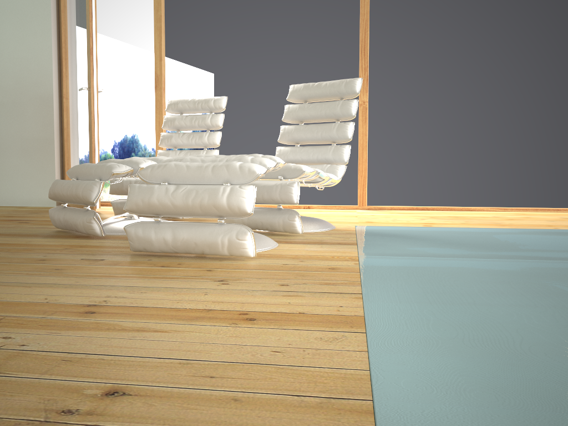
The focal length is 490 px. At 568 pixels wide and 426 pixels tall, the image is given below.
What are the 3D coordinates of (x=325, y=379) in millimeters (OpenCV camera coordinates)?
(73, 317, 862)

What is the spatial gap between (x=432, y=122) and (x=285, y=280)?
10.2 feet

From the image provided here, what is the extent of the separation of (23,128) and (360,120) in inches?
124

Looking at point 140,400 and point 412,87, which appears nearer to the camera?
point 140,400

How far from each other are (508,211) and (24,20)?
15.4 feet

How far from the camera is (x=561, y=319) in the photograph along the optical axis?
1203 mm

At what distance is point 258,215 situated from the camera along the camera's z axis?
9.01 feet

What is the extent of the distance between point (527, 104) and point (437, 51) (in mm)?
879

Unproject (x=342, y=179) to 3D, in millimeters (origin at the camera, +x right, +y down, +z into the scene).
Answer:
(525, -164, 4415)

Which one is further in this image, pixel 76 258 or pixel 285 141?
pixel 285 141

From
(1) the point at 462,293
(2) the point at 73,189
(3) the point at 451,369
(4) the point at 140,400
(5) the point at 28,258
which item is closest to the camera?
(4) the point at 140,400

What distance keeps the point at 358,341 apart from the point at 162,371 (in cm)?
41

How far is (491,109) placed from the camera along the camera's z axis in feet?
13.8

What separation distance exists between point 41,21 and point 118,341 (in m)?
4.42

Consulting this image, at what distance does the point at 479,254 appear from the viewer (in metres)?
2.11

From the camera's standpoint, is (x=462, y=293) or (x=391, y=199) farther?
(x=391, y=199)

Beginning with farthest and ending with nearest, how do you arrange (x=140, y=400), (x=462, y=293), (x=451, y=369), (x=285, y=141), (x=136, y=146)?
(x=136, y=146) > (x=285, y=141) > (x=462, y=293) > (x=451, y=369) > (x=140, y=400)

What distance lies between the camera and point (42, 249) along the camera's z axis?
7.30 ft

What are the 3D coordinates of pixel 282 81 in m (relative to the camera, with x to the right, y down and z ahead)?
(-0.02, -1.06, 4.44)

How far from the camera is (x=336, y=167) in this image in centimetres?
307

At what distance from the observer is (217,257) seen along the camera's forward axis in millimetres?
2041

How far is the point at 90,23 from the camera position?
154 inches

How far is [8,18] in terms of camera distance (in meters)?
4.59
